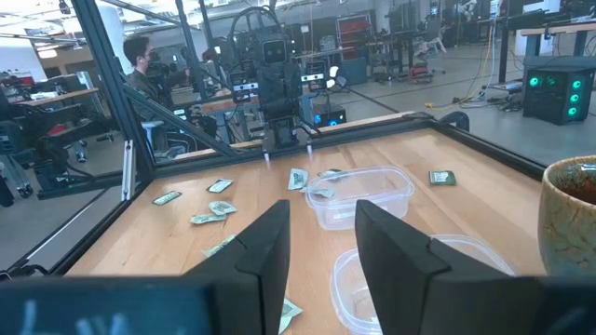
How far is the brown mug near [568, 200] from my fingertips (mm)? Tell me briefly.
208 mm in a straight line.
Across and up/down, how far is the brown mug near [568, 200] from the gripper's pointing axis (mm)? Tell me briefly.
You'd move 180 mm right and 41 mm down.
